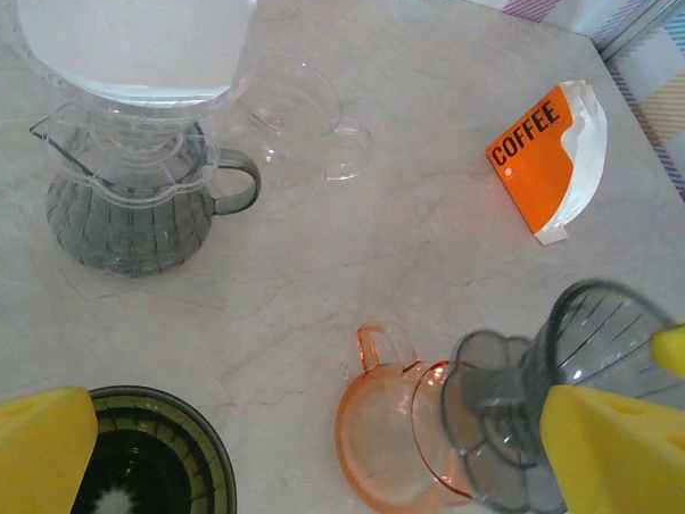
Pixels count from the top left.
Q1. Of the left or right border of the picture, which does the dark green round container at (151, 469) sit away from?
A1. right

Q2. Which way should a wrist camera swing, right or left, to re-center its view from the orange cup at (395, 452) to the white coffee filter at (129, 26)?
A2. left

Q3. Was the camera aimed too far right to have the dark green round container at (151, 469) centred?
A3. yes

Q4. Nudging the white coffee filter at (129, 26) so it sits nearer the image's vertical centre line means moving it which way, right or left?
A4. right

